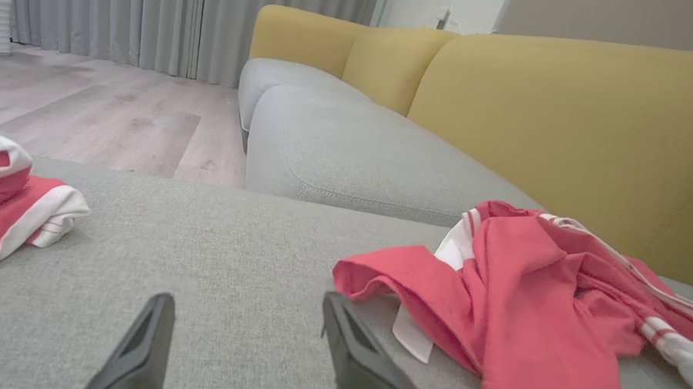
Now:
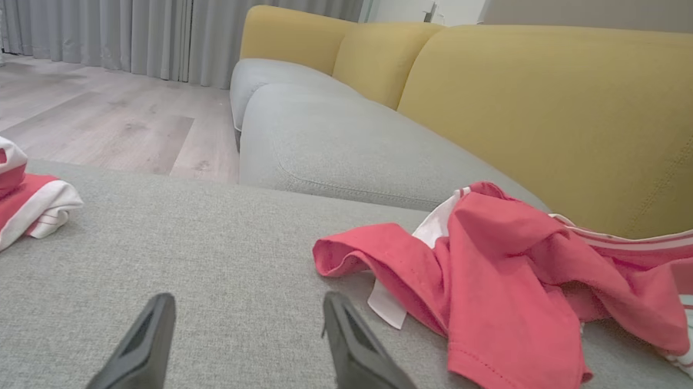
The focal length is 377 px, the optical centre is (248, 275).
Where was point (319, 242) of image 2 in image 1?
[340, 263]
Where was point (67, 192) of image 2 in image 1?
[74, 199]
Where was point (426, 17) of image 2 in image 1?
[439, 24]
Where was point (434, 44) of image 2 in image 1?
[447, 52]
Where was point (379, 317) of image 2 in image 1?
[404, 348]
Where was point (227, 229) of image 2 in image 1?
[240, 243]
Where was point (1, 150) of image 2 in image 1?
[4, 153]
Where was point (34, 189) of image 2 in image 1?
[38, 194]
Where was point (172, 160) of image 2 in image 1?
[178, 158]
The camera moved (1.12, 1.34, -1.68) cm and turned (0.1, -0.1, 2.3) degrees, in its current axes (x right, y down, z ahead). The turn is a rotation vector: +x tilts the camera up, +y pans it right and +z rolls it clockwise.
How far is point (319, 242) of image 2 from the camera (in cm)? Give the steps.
Same point in image 1: (340, 263)
Lens distortion: small
Corrected for the turn = (340, 263) rotated by (-0.1, 0.1, -2.3) degrees = (340, 260)
Disparity in x = 340 - 319 = 21 px
Pixels from centre = 340 - 248 = 92 px
Depth = (focal length × move right - pixels from centre × move ahead) / disparity = (377 × 1.12 - 92 × (-1.68)) / 21 = (422.24 - (-154.56)) / 21 = 576.8 / 21 = 27.5 cm
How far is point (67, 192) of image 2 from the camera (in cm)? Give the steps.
Same point in image 1: (74, 199)
Lens distortion: small
Corrected for the turn = (74, 199) rotated by (-0.1, 0.1, -2.3) degrees = (72, 207)
Disparity in y = 207 - 192 = 15 px
Pixels from centre = 207 - 275 = -68 px
Depth = (focal length × move down - pixels from centre × move ahead) / disparity = (377 × 1.34 - (-68) × (-1.68)) / 15 = (505.18 - 114.24) / 15 = 390.94 / 15 = 26.1 cm
